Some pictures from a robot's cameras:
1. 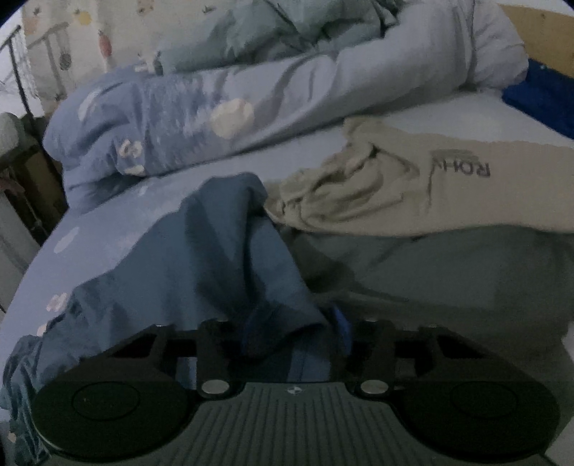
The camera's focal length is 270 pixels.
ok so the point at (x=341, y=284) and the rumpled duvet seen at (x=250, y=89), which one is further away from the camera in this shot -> The rumpled duvet seen at (x=250, y=89)
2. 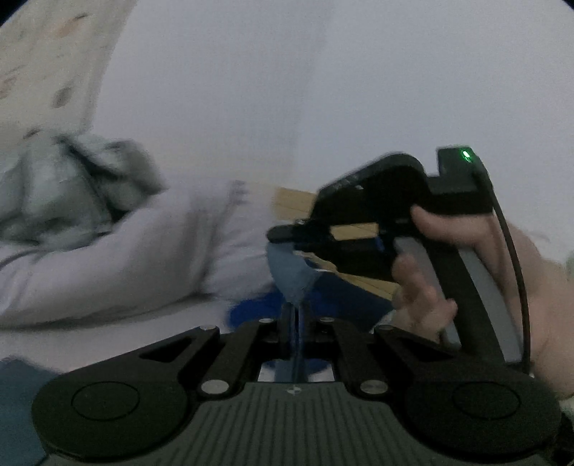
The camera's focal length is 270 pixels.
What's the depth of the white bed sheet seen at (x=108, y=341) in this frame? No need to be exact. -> Roughly 39 cm
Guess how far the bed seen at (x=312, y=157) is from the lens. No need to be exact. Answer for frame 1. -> Roughly 38 cm
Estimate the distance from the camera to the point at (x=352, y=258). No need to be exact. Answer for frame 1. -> Roughly 18 cm
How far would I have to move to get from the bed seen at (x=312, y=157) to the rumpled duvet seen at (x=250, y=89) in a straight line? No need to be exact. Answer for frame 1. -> Roughly 18 cm
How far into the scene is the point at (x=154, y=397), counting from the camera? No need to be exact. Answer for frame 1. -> Roughly 5 cm
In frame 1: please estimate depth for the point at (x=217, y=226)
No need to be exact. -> Roughly 20 cm
